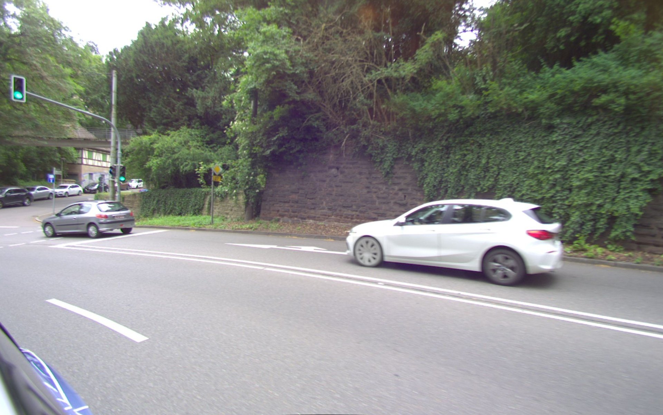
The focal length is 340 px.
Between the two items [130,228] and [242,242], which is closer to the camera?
[242,242]

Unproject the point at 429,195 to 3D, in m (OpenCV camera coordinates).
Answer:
(3.42, -0.35, 11.43)

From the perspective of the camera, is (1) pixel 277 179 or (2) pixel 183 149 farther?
(2) pixel 183 149

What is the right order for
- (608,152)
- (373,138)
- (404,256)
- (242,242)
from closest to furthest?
(404,256) → (608,152) → (242,242) → (373,138)

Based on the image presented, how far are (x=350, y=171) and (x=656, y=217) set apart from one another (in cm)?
885

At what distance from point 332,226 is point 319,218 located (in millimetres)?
836

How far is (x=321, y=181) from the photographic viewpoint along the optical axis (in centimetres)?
1423

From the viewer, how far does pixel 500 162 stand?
10143 mm

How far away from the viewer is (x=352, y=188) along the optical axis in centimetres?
1341

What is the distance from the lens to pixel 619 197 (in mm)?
8204

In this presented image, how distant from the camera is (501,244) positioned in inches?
230

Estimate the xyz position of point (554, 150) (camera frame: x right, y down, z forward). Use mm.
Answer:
(6045, -1438, 9140)

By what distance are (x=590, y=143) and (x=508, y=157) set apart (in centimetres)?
192

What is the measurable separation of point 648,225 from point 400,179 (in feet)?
21.7

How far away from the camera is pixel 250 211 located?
53.5 feet

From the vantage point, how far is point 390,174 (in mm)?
12521

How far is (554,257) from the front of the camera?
17.7ft

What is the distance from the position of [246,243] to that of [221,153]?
10.5 metres

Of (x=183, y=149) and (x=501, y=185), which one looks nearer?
(x=501, y=185)

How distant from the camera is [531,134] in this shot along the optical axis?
9616 millimetres

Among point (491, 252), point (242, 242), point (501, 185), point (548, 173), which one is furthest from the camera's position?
point (242, 242)

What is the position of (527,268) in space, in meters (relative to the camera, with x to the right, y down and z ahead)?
(3.41, 1.02, 5.83)

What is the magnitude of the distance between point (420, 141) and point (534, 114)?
3.38 meters
